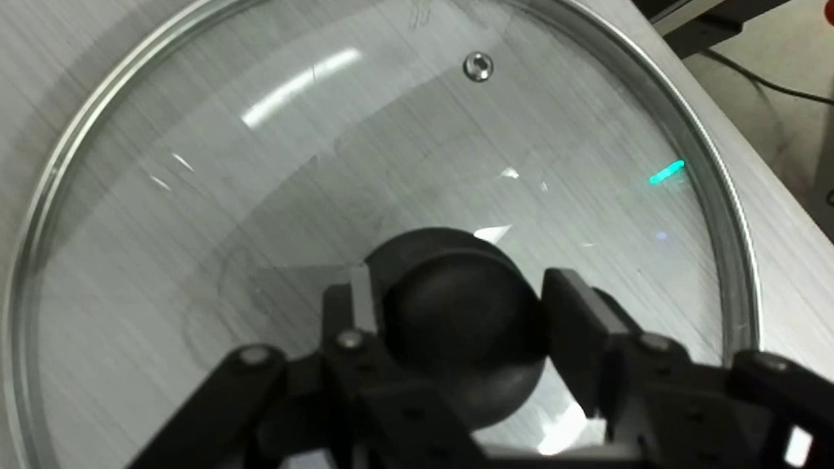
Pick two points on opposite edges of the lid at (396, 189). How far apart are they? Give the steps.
True size: about 24.4 cm
Edges: (9, 292), (691, 112)
Size in the image = sqrt((691 - 9)^2 + (292 - 112)^2) = 705 px
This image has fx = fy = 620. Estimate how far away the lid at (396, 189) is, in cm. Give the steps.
Distance = focal length * true size / size in the image = 620 * 24.4 / 705 = 21.5 cm
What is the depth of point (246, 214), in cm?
21.5
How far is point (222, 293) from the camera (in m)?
0.212
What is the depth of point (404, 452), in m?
0.089
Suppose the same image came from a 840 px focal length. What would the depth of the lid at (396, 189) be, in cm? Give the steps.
Distance = focal length * true size / size in the image = 840 * 24.4 / 705 = 29.1 cm
